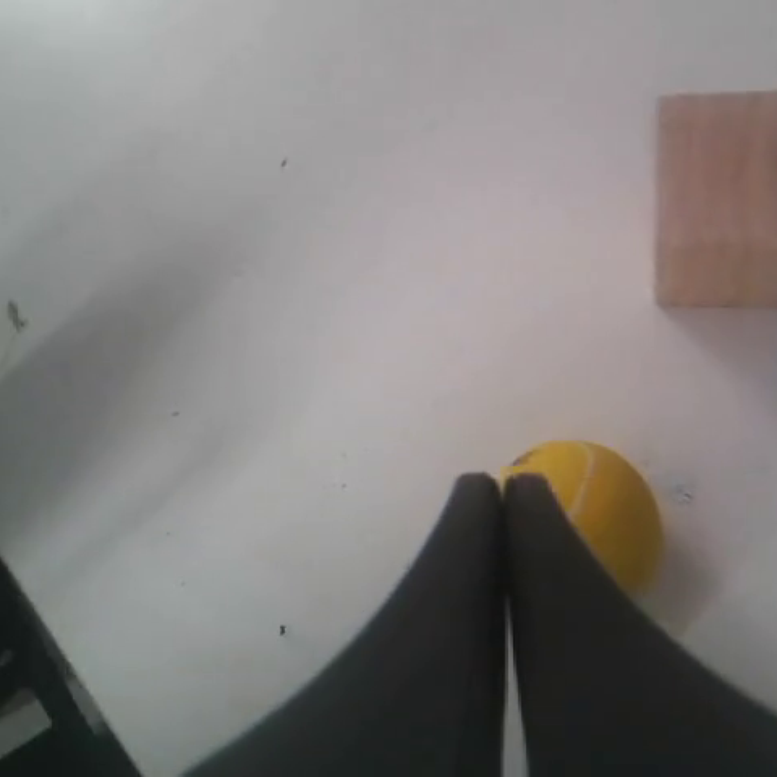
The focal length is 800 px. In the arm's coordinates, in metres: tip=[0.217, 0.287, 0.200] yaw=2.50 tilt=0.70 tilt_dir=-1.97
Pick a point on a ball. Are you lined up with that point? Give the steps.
Ball: pixel (593, 510)
Where the gripper would land, going straight down: (571, 601)
Offset right in the image ≈ 0.010 m
Offset up in the image ≈ 0.028 m
Image right, in the arm's axes = (cos(yaw), sin(yaw)) = (cos(2.50), sin(2.50)) = (-0.801, 0.598)
Image up, in the arm's axes = (-sin(yaw), cos(yaw)) = (-0.598, -0.801)
Move = offset right × image right + offset up × image up = 0.010 × (-0.801, 0.598) + 0.028 × (-0.598, -0.801) = (-0.025, -0.016) m
Target = tip + move = (0.217, 0.287) + (-0.025, -0.016) = (0.192, 0.271) m
Distance to move = √((-0.025)² + (-0.016)²) = 0.030 m
Lined up (within 0.02 m)? 0.030 ≥ 0.02, so no
